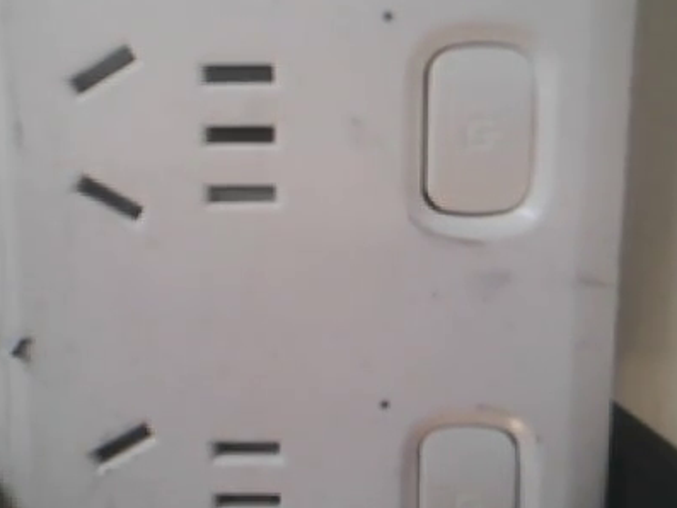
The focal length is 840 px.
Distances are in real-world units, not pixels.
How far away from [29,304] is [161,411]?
0.053ft

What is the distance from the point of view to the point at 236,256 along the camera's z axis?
77 millimetres

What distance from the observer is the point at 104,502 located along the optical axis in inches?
3.27

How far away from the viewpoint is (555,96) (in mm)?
76

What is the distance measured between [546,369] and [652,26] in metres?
0.049

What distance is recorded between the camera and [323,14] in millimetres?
73

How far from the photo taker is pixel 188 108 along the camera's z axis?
7.5 cm

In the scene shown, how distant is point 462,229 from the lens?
0.078 metres

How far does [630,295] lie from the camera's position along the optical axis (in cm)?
11.2

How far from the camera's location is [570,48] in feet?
0.248

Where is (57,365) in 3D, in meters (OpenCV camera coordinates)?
(-0.027, 0.011, 0.080)

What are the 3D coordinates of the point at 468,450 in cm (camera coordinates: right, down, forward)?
(1.2, 1.9, 8.2)

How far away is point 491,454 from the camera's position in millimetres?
82

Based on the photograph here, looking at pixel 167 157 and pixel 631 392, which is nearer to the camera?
pixel 167 157

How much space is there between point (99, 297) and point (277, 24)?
30 millimetres

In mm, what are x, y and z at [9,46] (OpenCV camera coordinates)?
(-30, -19, 74)

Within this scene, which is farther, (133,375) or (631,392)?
(631,392)

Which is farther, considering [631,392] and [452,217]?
[631,392]

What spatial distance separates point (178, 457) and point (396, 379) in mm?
23

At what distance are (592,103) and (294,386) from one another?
3.8 centimetres

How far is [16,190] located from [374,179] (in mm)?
33
